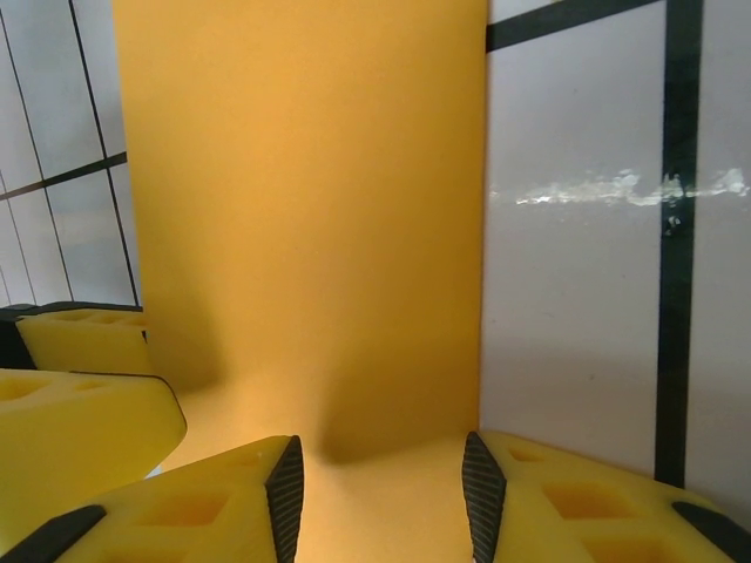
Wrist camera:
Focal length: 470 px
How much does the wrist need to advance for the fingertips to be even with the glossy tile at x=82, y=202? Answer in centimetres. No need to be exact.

15 centimetres

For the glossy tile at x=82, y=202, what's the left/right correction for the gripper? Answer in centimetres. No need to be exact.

14 centimetres left

